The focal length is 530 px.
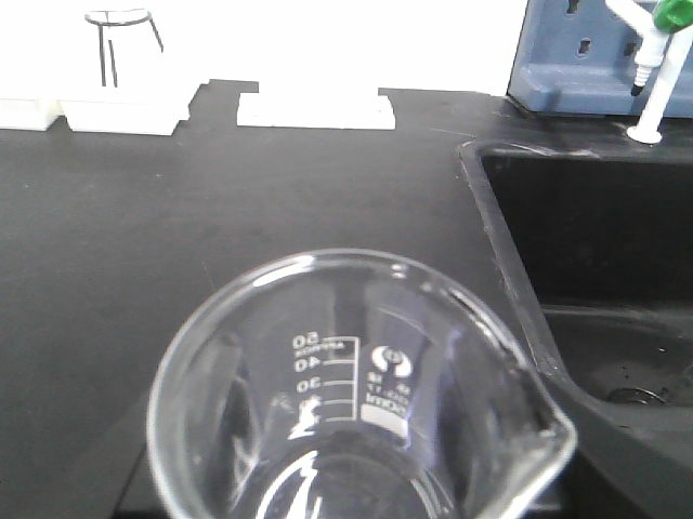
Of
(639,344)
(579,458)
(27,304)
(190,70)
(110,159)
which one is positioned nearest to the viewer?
(579,458)

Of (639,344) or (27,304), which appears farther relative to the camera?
(639,344)

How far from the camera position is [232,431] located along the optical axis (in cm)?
10.7

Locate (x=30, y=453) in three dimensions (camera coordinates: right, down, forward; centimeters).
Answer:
(-20.0, 13.6, 34.4)

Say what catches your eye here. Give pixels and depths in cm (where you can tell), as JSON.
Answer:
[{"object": "beaker", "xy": [358, 411]}, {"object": "sink", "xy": [589, 234], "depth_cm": 78.7}]

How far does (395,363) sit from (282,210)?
476 millimetres

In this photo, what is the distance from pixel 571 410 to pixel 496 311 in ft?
1.23

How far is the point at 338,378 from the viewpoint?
120 mm

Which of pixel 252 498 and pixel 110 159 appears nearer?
pixel 252 498

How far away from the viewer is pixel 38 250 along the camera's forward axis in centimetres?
50.8

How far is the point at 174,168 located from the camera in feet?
2.12

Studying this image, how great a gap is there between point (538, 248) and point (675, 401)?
286mm

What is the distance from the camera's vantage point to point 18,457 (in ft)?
1.12

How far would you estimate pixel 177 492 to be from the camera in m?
0.08

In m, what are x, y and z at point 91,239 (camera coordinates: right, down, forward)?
(-0.248, -0.001, 0.526)

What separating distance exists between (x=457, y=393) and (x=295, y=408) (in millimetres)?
36

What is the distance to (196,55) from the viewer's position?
32.01 inches

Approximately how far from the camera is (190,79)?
77.6 centimetres
